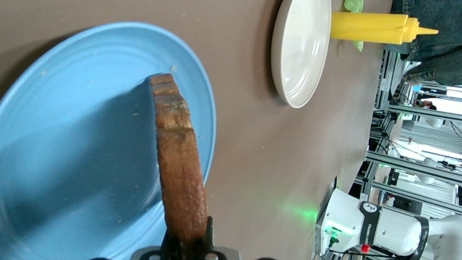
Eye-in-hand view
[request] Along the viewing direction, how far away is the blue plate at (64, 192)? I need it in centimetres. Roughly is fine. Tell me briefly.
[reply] The blue plate at (64, 192) has a depth from the camera of 21 cm.
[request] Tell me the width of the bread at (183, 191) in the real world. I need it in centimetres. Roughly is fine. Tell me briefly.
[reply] Width-wise, the bread at (183, 191) comes in at 2 cm.
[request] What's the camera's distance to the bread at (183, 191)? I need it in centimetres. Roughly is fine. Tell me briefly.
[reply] The z-distance from the camera to the bread at (183, 191) is 13 cm.
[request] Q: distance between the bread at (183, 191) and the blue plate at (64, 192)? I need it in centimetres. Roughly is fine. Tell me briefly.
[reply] distance from the bread at (183, 191) to the blue plate at (64, 192) is roughly 12 cm
